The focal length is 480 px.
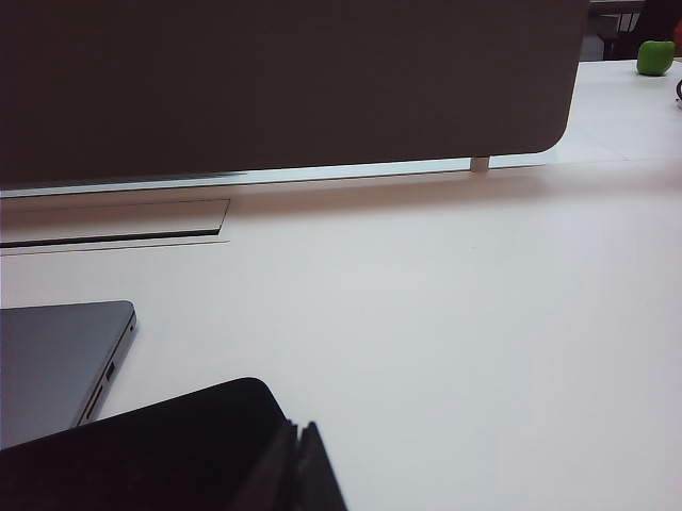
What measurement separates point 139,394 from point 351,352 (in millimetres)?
142

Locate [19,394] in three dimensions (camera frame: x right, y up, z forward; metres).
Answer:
(-0.196, -0.084, 0.291)

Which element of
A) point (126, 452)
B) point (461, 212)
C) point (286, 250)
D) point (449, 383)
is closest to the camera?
point (126, 452)

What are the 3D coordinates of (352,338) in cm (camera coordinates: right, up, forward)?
(0.4, -6.2, 35.6)

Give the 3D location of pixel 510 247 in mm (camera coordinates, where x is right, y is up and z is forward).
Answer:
(158, 6, 468)

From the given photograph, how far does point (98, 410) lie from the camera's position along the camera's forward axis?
302 mm

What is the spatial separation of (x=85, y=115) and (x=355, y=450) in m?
0.50

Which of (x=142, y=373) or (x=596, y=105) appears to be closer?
(x=142, y=373)

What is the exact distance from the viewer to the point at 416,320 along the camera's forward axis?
1.220ft

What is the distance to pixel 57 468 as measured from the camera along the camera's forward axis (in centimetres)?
23.6

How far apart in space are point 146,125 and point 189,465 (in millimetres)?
438

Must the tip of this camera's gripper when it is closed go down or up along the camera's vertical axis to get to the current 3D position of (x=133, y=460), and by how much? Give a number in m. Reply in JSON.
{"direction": "down", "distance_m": 0.069}

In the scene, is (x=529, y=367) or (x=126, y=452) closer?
(x=126, y=452)

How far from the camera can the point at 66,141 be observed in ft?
1.88

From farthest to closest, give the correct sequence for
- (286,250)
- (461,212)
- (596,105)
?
1. (596,105)
2. (461,212)
3. (286,250)

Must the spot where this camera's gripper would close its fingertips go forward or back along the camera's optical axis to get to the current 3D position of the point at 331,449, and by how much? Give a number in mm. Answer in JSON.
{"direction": "forward", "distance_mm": 177}

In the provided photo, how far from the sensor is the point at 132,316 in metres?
0.36

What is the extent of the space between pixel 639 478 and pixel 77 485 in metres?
0.28

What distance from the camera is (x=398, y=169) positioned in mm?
664

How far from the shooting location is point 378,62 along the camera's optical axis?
547mm

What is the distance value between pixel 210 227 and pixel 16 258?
186mm

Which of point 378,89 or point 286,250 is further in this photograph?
point 378,89

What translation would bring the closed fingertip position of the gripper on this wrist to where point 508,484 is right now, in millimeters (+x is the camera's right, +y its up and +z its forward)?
(92, -82, 155)

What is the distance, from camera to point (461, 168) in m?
0.66

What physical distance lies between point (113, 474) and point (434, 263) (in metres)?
0.30

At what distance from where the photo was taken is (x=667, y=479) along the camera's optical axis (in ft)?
0.82

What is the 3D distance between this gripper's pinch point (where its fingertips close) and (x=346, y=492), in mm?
176
